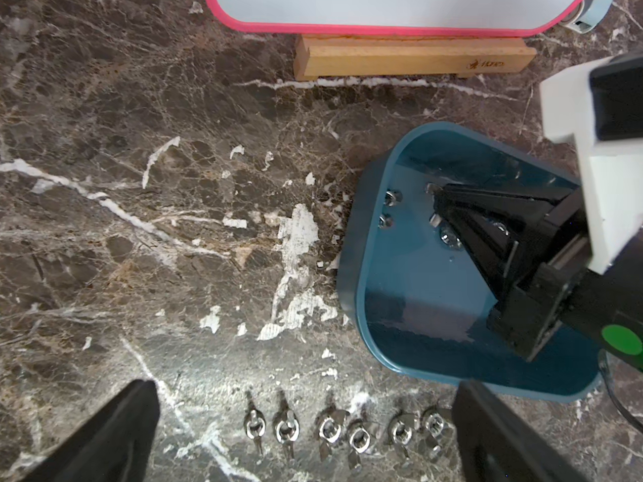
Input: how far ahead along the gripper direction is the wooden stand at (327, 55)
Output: 6.8 inches in the pointing direction.
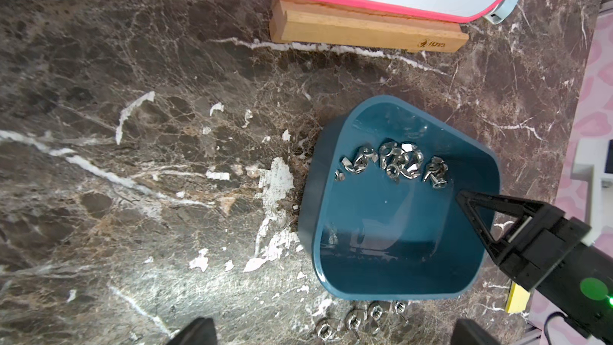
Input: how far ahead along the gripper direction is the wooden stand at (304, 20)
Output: 5.3 inches in the pointing direction.
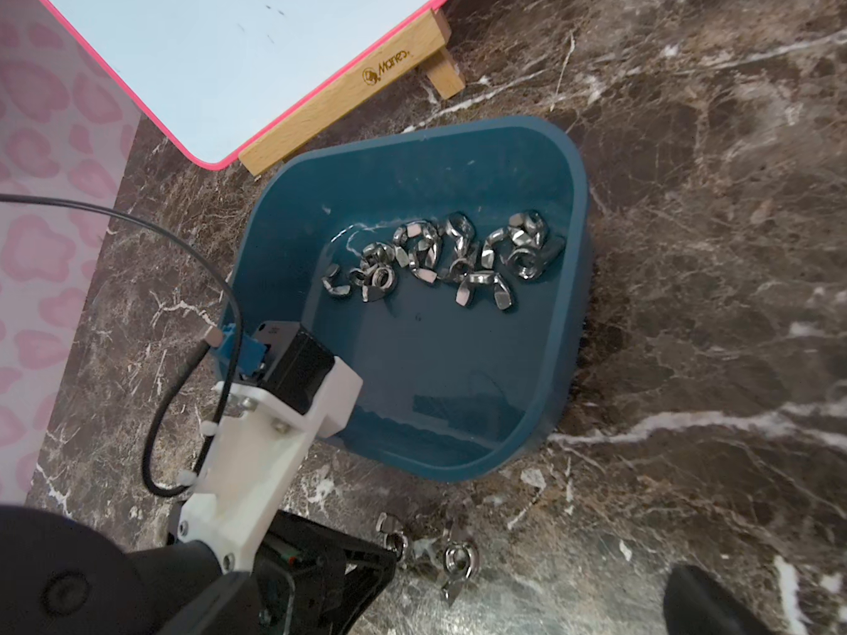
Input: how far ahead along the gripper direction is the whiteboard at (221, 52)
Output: 12.0 inches in the pointing direction.
